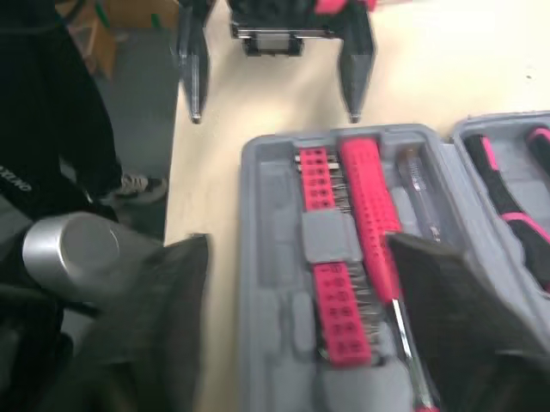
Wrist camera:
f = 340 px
Say which is more distant from the camera: the point at 440,155 or the point at 396,372.
[A] the point at 440,155 [B] the point at 396,372
Answer:
A
Please report the distance between the lens and the point at 292,45.
[A] 14 inches [B] 8 inches
Answer:
B
checking depth order, the point at 362,312 or the point at 256,182 nearer the camera?
[A] the point at 256,182 [B] the point at 362,312
Answer:
B
